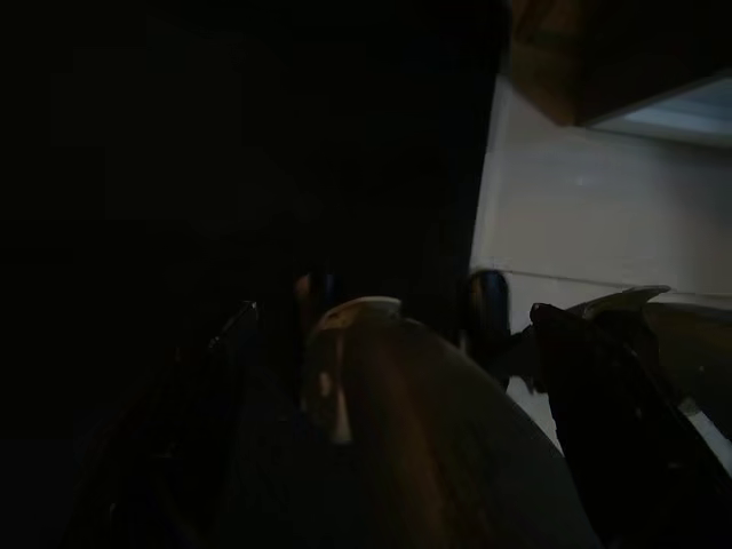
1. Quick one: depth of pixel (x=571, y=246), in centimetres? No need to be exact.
I'd estimate 70 cm.
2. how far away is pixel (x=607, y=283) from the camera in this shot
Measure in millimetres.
Roughly 716 mm.
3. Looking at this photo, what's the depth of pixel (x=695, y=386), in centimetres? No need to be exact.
Roughly 31 cm from the viewpoint.
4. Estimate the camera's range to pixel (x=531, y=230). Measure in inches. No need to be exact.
Estimated at 27 in.
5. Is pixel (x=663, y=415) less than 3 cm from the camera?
No.
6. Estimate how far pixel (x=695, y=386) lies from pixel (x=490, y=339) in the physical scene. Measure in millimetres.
Approximately 281 mm.
